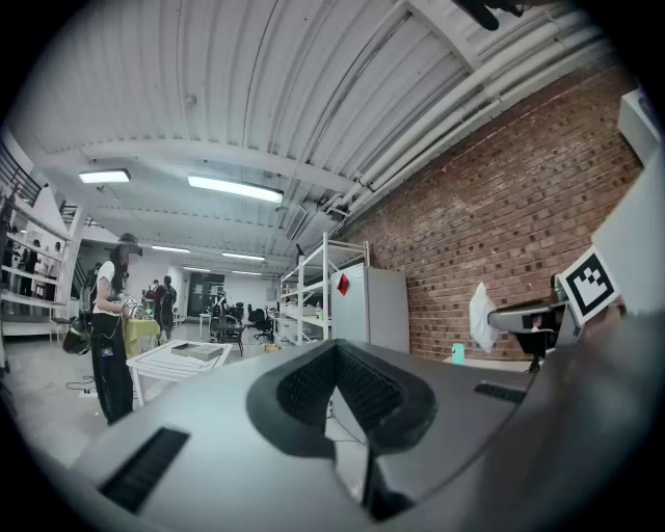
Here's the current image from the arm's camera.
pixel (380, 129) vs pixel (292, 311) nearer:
Pixel (380, 129).
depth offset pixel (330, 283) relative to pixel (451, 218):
0.49 metres.
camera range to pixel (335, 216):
2.39 metres.
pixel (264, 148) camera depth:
1.47 metres.
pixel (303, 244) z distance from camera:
3.51 metres.
